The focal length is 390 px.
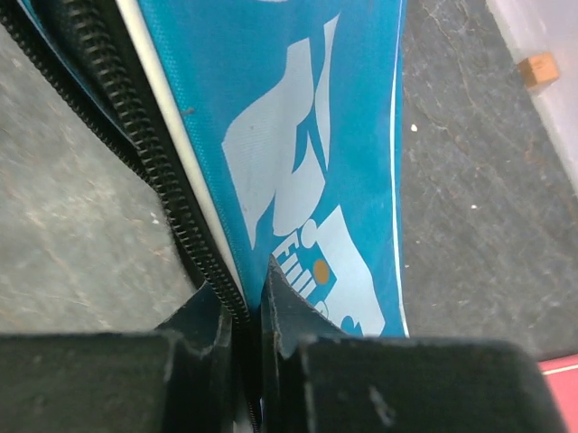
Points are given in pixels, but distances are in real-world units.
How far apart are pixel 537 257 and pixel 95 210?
42.4 cm

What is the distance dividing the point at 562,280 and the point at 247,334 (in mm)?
435

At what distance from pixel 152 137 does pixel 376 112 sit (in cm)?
15.6

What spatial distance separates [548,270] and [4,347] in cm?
48.1

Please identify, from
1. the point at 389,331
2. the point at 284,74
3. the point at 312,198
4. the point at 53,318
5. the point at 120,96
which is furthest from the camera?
the point at 53,318

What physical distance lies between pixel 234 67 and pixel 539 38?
1.572 ft

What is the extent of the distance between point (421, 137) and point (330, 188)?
9.98 inches

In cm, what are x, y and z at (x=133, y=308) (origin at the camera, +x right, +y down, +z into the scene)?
(-12.5, 7.3, 30.2)

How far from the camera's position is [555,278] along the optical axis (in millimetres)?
417

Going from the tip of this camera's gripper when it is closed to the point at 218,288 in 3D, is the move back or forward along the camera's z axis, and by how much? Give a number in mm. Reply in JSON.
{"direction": "back", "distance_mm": 57}

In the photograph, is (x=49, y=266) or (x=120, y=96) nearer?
(x=120, y=96)

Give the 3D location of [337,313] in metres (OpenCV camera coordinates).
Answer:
(0.024, 0.049, 0.198)

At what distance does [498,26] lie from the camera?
0.443 metres

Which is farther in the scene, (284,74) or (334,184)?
(334,184)

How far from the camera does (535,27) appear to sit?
0.442 meters

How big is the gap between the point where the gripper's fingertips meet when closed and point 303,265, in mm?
29

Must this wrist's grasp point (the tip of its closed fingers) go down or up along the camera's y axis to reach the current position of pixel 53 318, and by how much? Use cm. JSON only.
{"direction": "down", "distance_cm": 6.2}

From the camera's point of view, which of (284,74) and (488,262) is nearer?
(284,74)

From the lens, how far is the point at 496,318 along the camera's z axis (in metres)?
0.391

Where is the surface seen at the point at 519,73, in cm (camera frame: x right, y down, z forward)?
(24.7, -15.4, 44.2)

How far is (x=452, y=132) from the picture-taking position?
407mm

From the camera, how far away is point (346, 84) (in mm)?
171

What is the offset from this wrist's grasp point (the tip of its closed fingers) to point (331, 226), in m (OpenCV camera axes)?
(0.035, -0.012, 0.036)

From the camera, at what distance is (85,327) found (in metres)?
0.290

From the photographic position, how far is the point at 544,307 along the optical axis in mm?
408

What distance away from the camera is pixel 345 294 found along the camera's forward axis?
206 millimetres

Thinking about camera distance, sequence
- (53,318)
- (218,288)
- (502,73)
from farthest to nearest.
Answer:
(502,73) > (53,318) > (218,288)
